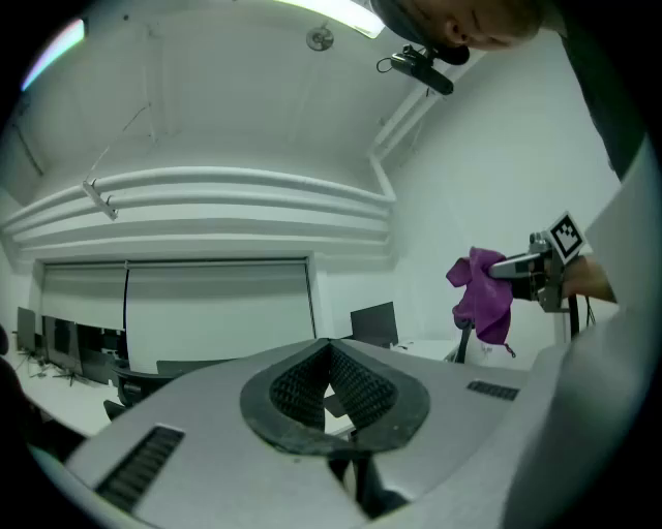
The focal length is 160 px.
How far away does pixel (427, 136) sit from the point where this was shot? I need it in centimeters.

141.1 centimeters

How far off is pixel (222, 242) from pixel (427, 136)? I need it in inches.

97.9 inches

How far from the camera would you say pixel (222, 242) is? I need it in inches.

42.9 inches

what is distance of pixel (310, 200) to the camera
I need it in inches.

44.2 inches

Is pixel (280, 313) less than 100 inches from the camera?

yes

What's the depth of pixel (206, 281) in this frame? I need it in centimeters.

111.8 centimeters

